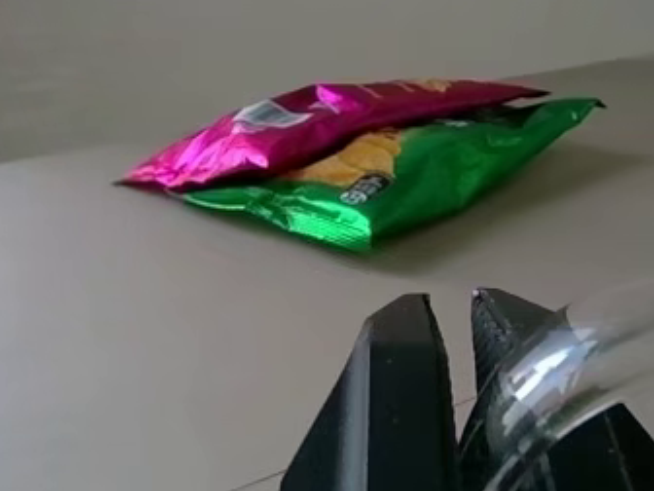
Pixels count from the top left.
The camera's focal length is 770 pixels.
The camera is separated from pixel column 598, row 478 by 6.3 cm.
From the viewpoint of this photo, pixel column 220, row 193 is 36.4 cm away.
Comparing pixel column 121, row 182 and pixel column 518, row 400, the more distant object is pixel column 121, row 182.
